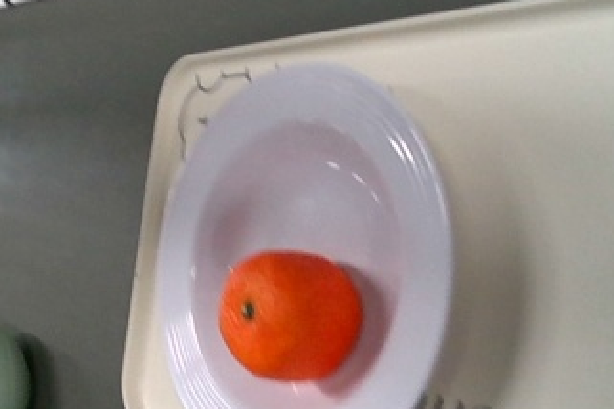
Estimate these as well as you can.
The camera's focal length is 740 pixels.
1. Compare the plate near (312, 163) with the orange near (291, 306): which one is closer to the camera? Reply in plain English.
The orange is nearer the lens.
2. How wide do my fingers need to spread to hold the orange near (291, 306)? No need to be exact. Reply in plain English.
Close to 73 mm.
